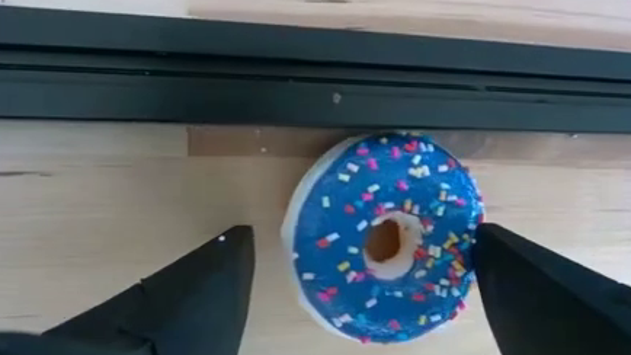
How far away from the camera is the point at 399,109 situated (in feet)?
0.331

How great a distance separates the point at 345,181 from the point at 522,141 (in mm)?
56

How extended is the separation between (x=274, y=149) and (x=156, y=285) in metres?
0.046

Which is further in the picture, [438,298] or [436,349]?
[436,349]

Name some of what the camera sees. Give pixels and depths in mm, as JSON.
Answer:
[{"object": "black rail", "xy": [322, 73], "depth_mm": 97}]

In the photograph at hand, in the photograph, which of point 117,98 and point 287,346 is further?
point 287,346

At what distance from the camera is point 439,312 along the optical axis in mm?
103

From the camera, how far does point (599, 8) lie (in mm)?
125

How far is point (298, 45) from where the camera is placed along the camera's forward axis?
93 millimetres

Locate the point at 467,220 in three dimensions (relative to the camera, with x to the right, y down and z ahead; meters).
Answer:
(0.034, 0.009, 0.104)

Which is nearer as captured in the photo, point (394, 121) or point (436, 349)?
point (394, 121)

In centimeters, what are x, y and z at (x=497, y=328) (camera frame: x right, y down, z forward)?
(3.7, 3.0, 9.5)

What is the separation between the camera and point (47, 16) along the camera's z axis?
84 millimetres

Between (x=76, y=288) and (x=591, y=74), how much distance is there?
127mm

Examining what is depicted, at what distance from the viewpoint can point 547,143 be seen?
0.413 ft

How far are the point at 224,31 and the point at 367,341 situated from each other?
71 mm

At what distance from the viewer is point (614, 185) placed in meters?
0.132

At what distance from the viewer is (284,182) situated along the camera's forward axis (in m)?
0.112
